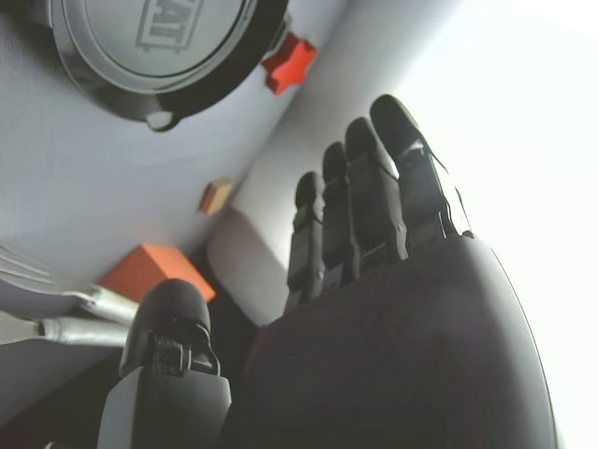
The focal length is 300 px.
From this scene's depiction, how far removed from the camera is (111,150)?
0.758 ft

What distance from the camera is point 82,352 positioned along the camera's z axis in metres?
0.53

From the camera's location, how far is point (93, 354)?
57.4 cm

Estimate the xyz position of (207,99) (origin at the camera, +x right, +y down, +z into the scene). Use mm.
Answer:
(-85, -104, 236)

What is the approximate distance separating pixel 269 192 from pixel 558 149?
1.156 feet

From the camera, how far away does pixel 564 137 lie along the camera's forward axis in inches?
12.31

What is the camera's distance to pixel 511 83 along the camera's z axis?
30.6 centimetres

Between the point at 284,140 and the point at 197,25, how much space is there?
208mm

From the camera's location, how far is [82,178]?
9.10 inches

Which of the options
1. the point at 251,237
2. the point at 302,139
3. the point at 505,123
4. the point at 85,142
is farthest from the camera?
the point at 251,237

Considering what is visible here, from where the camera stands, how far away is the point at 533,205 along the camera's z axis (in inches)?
13.89

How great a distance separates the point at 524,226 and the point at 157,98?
0.40 m

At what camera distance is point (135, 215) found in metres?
0.32

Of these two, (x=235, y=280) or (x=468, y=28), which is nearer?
(x=468, y=28)

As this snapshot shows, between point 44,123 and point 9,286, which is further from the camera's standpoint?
point 9,286

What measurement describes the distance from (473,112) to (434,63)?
0.221 ft

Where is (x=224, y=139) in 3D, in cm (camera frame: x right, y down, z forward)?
(-10.1, -10.1, 32.9)

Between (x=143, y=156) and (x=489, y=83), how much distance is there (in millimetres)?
342

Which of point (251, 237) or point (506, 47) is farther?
point (251, 237)

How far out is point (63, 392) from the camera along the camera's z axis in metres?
0.58

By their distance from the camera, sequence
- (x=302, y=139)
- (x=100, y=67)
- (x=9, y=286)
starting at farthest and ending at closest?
(x=302, y=139), (x=9, y=286), (x=100, y=67)

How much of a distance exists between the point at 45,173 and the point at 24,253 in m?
0.09

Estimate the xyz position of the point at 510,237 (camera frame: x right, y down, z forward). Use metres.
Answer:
(0.241, 0.005, 0.379)
